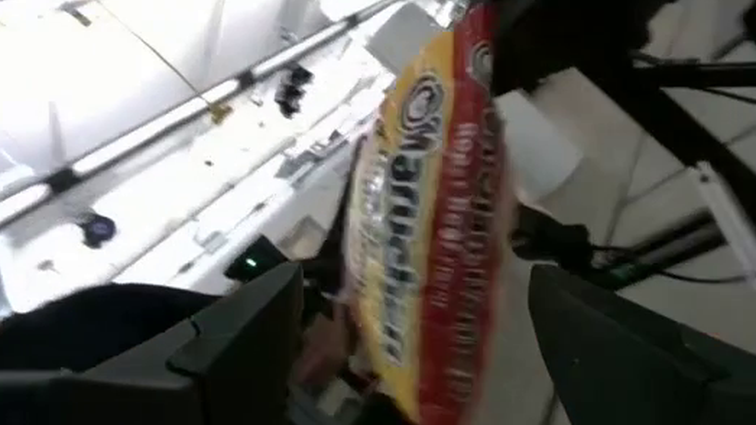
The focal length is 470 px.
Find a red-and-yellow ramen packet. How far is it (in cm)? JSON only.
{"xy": [428, 213], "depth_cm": 14.2}
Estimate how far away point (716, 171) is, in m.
0.523
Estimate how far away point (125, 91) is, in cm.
327.0
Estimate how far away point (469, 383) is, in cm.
14.4
